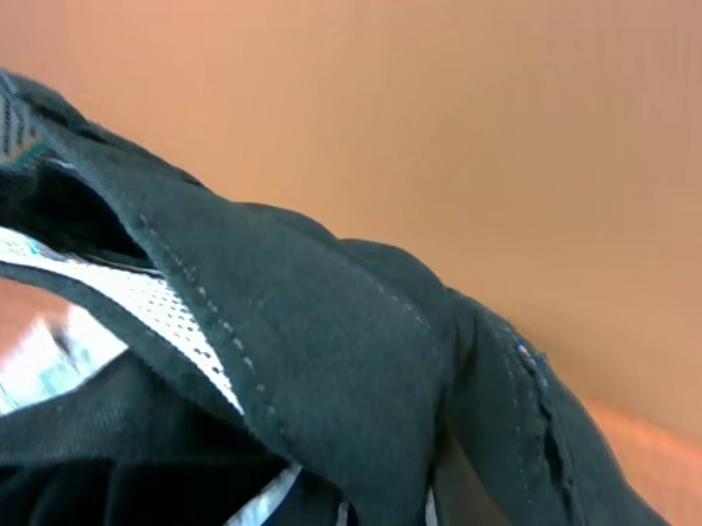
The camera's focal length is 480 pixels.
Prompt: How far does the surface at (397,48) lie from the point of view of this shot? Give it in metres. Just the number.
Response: 0.269

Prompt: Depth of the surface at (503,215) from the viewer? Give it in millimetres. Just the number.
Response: 312

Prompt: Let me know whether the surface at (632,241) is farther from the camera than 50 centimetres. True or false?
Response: False

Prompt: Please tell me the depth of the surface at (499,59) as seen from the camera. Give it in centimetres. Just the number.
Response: 24.9

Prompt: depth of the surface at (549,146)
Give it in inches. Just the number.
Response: 10.5

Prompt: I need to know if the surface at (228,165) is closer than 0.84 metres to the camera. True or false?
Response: True

